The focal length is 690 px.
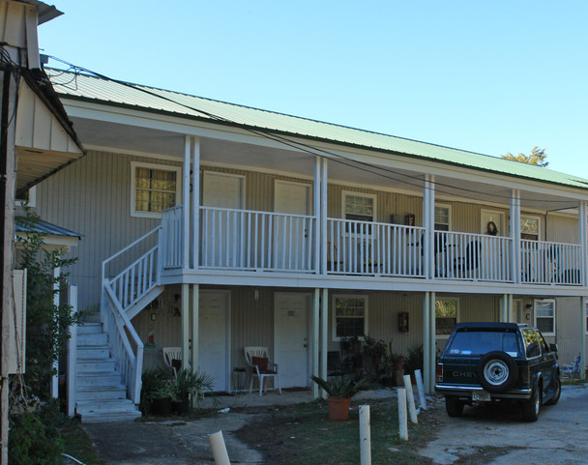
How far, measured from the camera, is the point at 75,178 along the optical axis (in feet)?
44.4

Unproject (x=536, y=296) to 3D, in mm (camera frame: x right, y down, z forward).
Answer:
(6871, 1806, 19050)

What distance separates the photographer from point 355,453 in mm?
8661

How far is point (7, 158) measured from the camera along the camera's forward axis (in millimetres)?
5240

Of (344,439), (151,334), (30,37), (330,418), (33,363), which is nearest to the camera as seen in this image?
(30,37)

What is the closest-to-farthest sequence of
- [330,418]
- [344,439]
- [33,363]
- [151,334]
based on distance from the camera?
[33,363] → [344,439] → [330,418] → [151,334]

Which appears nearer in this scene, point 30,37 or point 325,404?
point 30,37

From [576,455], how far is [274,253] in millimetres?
7261

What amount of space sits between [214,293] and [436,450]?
700 centimetres

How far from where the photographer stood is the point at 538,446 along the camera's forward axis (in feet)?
30.9

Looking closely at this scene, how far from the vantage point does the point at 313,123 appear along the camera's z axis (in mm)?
19085

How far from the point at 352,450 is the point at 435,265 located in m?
8.37

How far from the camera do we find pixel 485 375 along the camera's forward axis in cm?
1129

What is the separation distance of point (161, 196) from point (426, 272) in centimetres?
613

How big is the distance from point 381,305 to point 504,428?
728 cm

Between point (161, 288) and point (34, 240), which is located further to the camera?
point (161, 288)

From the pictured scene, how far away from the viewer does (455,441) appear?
32.4 feet

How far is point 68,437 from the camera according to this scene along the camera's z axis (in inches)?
354

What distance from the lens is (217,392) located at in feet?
48.4

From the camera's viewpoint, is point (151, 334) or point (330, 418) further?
point (151, 334)

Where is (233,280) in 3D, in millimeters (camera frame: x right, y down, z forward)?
(-1115, 903, 12876)

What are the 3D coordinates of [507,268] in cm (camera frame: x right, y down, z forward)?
(547, 91, 1730)

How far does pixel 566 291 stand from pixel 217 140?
1080 cm
